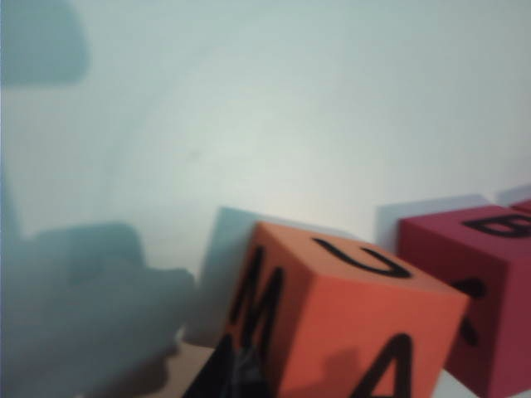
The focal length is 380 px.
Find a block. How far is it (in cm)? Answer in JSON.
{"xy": [342, 319], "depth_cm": 9.6}
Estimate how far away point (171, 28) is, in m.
0.113
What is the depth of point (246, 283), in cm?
12.9
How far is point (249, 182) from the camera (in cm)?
13.1
